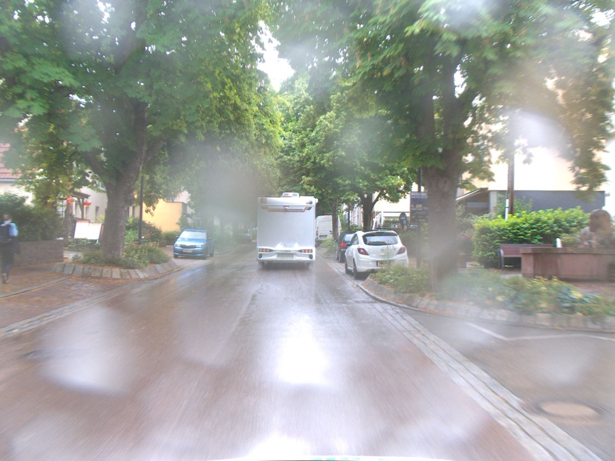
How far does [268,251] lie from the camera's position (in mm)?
22937

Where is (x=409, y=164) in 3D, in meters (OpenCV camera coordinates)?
(2.33, -1.45, 14.20)

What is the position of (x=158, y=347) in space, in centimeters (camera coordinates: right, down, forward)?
(-193, 144, 804)

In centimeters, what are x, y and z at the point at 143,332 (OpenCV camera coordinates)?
(-244, 144, 920)

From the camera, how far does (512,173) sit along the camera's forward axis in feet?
90.5

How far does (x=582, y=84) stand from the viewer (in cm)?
1215

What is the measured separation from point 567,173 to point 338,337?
2713 cm

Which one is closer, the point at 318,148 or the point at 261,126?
the point at 261,126

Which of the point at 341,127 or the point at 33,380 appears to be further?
the point at 341,127

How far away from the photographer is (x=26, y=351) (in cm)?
770

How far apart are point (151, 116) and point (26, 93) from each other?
5.09 metres

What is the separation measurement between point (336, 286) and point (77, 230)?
1859cm

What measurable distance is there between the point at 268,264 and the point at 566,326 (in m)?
14.1

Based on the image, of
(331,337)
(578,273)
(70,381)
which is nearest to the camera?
(70,381)

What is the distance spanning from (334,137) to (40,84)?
692 inches

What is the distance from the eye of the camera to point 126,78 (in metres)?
17.1

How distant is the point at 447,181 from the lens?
13.0 meters

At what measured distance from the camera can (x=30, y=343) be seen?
8333 millimetres

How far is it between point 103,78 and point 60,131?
268cm

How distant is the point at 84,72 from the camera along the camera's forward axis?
54.4 feet

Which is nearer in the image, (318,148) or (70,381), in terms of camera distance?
(70,381)

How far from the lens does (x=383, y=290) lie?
14.3 m

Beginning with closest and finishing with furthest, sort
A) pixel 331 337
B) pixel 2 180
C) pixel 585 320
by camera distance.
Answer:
pixel 331 337, pixel 585 320, pixel 2 180
